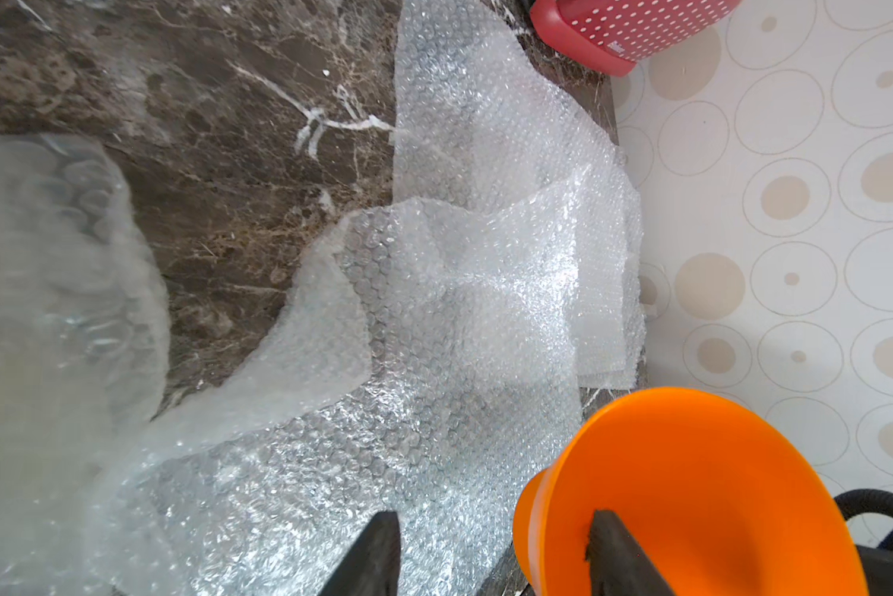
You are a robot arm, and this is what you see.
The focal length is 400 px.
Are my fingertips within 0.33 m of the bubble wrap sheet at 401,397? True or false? true
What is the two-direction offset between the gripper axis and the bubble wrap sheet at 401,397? left 0.063 m / down 0.091 m
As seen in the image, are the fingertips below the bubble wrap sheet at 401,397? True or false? true
